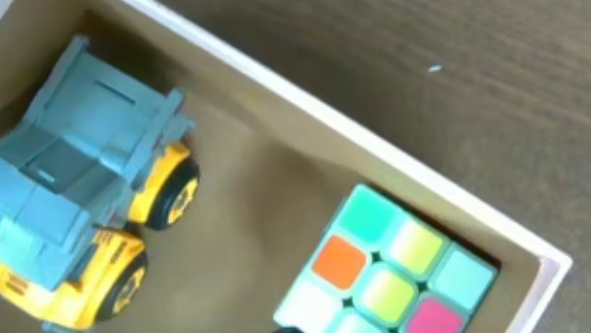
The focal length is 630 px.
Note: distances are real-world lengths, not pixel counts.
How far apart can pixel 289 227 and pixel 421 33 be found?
10.8cm

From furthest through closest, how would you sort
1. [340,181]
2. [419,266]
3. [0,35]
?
[340,181], [419,266], [0,35]

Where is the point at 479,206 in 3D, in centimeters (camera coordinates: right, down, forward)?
(5.2, 1.1, 18.5)

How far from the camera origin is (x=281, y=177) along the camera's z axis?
281 millimetres

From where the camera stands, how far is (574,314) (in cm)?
27.5

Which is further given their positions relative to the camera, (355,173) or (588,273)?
(588,273)

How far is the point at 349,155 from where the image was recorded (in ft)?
0.69

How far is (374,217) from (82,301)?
11.0 centimetres

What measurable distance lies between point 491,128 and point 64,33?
0.19 metres

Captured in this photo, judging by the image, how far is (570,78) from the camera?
0.29 metres

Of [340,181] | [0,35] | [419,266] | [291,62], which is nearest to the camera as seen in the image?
[0,35]

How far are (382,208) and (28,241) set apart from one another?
0.12m

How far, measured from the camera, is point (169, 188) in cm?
24.4

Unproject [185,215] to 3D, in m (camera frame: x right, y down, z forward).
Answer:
(-0.050, 0.022, 0.277)

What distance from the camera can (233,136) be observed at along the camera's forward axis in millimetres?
282

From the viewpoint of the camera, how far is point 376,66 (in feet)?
0.96

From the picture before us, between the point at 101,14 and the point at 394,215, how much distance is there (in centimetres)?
13.0

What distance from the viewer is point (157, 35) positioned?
0.692ft

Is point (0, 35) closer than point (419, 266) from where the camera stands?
Yes

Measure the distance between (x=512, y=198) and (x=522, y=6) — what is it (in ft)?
0.29

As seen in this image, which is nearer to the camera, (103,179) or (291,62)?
(103,179)

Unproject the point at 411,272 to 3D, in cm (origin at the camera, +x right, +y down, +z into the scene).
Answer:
(4.0, 3.6, 22.0)

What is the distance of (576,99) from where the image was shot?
290 mm
